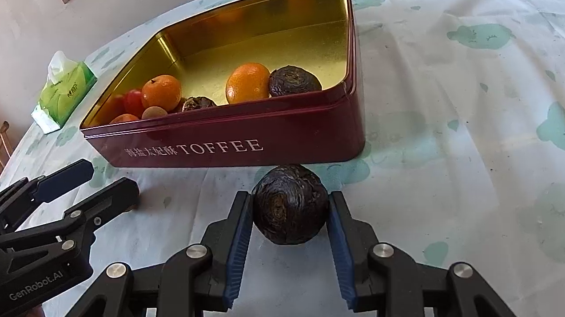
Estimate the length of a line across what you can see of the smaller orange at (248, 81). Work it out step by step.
Physical size: about 3.2 cm
Endpoints: (226, 85), (269, 78)
Size in the image = sqrt((269 - 226)^2 + (85 - 78)^2) = 44 px
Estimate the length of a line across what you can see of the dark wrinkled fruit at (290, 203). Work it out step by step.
Physical size: about 3.5 cm
Endpoints: (290, 165), (290, 244)
Size in the image = 244 - 165 = 79 px
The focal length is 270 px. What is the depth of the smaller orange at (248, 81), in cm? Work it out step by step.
Distance from the camera = focal length * physical size / size in the image = 270 * 3.2 / 44 = 19.6 cm
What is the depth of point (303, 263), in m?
0.121
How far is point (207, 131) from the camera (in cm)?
15.4
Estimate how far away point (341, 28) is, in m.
0.260
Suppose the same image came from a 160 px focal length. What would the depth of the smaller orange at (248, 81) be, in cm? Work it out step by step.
Distance from the camera = focal length * physical size / size in the image = 160 * 3.2 / 44 = 11.6 cm
